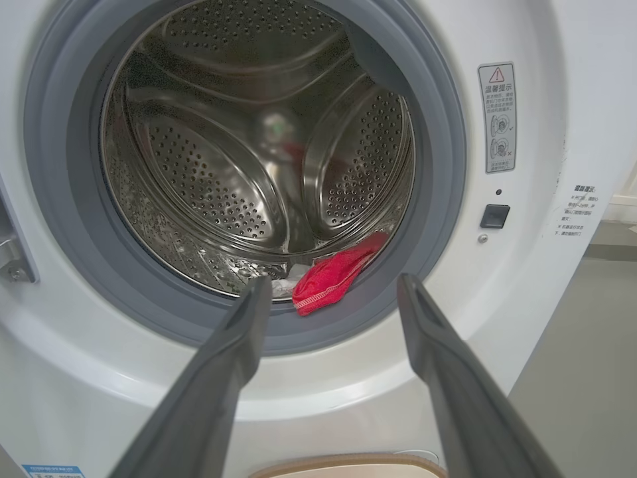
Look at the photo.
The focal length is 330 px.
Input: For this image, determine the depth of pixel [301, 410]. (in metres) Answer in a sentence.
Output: That's 0.363 metres.
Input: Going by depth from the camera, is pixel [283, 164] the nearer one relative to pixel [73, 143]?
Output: no
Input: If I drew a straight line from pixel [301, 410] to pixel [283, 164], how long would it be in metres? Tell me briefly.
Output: Best guess: 0.429 metres.
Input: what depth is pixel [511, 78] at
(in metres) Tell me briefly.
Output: About 0.235 metres.
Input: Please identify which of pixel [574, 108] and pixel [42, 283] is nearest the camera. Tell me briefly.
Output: Pixel [574, 108], it seems.
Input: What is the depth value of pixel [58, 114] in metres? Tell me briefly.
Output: Depth: 0.226 metres.
